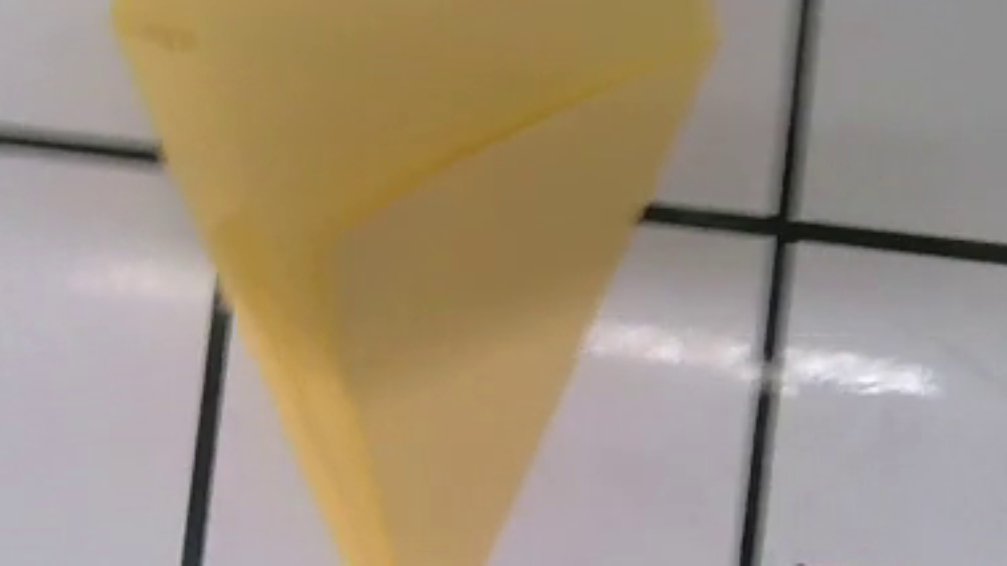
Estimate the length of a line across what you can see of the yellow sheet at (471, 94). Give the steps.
Real size ≈ 10.2 cm
Opposite edges: (167, 153), (713, 48)
Size in pixels = sqrt((713 - 167)^2 + (153 - 48)^2) = 556 px
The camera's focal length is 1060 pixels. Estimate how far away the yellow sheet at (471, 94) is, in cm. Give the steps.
Depth = focal length * real size / size in pixels = 1060 * 10.2 / 556 = 19.4 cm
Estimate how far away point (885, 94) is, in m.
0.192
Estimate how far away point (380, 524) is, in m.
0.192
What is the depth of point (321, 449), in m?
0.192
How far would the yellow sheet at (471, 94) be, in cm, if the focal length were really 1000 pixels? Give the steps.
Depth = focal length * real size / size in pixels = 1000 * 10.2 / 556 = 18.3 cm
